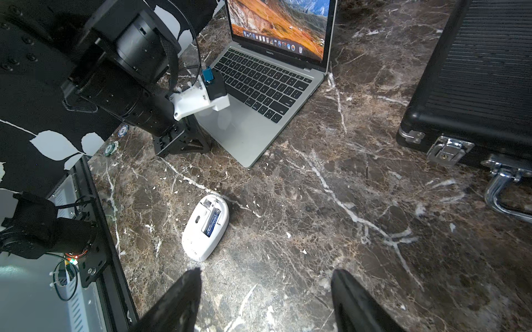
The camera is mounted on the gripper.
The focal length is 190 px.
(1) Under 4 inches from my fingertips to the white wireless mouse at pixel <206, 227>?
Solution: No
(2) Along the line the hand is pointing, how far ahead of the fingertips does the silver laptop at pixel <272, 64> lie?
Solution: Around 39.0 centimetres forward.
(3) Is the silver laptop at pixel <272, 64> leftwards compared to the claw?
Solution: No
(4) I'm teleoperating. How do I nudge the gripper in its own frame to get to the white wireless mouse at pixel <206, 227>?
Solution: Move 9.1 centimetres left, 11.4 centimetres down and 15.7 centimetres forward.
